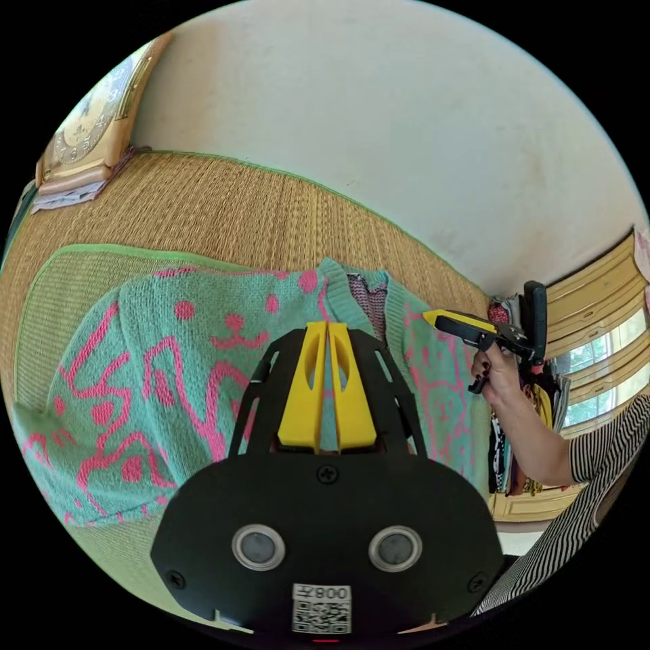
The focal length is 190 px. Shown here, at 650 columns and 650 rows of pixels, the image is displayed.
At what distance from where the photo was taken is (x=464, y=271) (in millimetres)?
621

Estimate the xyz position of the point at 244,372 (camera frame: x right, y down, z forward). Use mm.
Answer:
(-71, 34, 152)

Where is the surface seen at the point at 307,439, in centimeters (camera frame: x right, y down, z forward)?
(-0.7, 3.8, 6.2)

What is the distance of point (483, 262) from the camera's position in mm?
555

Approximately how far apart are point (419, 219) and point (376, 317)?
33.6cm

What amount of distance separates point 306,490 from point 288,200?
0.343 metres

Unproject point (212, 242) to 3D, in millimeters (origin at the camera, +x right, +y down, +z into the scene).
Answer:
(-134, -104, 184)

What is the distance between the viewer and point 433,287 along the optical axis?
43.7cm

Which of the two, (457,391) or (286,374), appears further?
(457,391)

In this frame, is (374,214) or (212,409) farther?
(374,214)

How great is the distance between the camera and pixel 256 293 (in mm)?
182

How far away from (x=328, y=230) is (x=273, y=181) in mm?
132

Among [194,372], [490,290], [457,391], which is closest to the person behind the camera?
[194,372]

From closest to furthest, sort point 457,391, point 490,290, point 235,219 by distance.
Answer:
point 235,219, point 457,391, point 490,290

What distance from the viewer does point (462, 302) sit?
21.33 inches

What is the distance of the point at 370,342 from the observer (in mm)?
105

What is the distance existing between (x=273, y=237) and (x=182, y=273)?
135 mm

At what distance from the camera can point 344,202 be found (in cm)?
33.3

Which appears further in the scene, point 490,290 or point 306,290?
point 490,290

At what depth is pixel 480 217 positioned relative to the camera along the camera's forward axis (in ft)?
1.181

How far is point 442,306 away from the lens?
0.438 meters

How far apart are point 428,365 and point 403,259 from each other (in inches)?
9.31

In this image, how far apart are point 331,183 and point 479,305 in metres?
0.766
